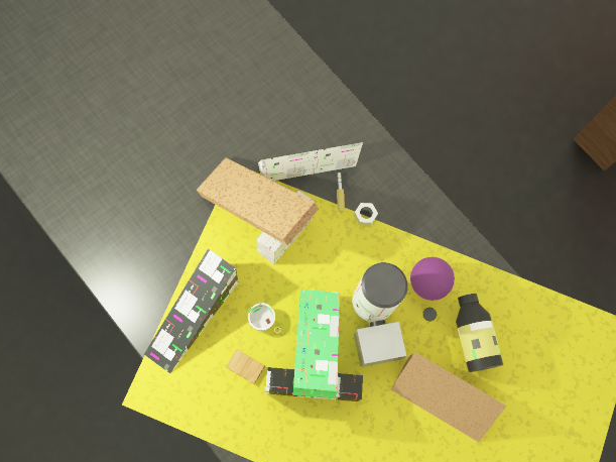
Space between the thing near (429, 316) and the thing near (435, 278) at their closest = 0.7 inches
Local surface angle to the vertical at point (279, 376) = 90°
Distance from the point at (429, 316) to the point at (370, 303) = 6.2 inches
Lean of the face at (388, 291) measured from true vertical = 90°
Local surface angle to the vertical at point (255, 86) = 90°
